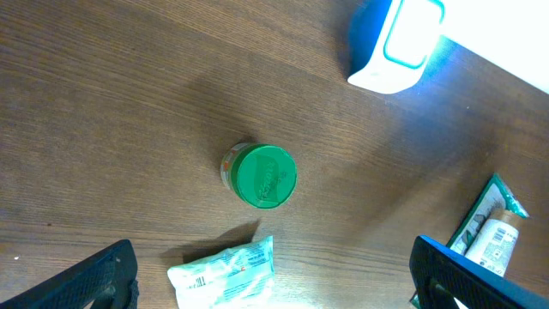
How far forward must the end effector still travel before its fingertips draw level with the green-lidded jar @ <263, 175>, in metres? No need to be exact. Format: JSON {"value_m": 0.17}
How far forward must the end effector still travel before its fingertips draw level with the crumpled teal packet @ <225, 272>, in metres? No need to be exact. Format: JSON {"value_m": 0.16}
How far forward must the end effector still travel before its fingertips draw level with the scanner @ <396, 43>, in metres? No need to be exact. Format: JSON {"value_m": 0.31}
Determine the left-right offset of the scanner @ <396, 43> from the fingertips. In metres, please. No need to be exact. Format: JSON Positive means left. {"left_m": -0.15}
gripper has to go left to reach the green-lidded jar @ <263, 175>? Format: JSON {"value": true}
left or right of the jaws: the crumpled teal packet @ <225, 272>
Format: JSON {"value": "left"}
